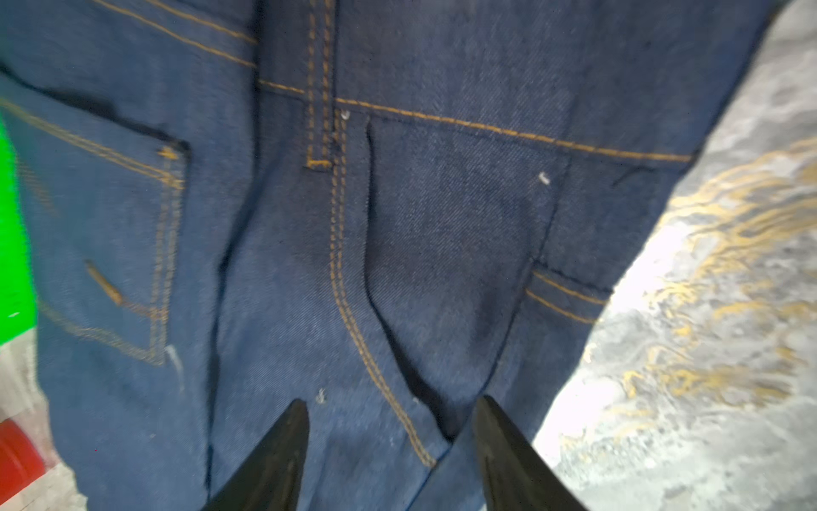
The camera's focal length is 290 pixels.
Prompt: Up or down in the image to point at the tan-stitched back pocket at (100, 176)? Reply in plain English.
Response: Up, as the camera sees it.

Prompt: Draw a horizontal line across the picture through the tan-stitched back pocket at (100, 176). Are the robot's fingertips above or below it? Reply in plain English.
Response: The robot's fingertips appear below the tan-stitched back pocket at (100, 176) in the picture.

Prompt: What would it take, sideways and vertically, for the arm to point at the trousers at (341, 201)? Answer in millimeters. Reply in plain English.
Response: Shift 16 mm to the left and 55 mm up.

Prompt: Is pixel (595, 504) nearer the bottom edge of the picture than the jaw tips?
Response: Yes.

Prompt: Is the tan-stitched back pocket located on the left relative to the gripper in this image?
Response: yes

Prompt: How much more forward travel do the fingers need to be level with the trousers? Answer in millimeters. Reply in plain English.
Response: It's 42 mm.

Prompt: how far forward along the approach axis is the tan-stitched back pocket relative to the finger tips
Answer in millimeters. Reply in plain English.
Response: About 59 mm, forward only.

